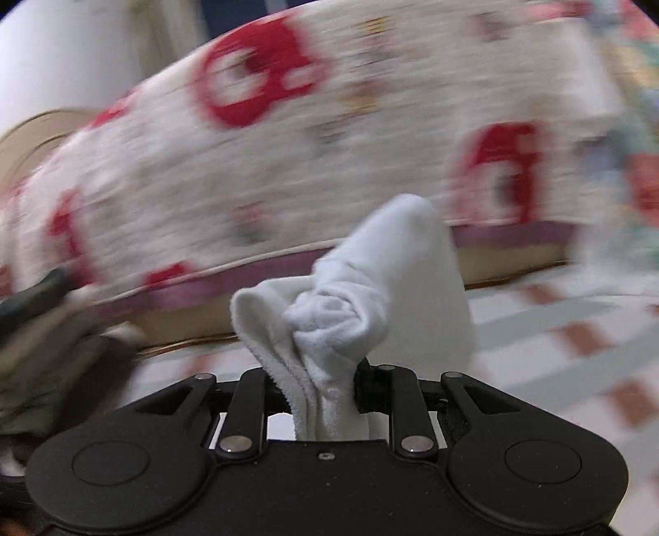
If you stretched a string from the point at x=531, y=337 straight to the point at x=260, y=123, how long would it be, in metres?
About 0.520 m apart.

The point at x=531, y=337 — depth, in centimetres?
Approximately 35.2 cm.

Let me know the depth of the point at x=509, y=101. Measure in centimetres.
It's 36.6 cm away.

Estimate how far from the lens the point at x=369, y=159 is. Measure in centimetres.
Somewhere near 44.5 cm.

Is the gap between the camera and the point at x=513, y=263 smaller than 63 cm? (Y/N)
Y

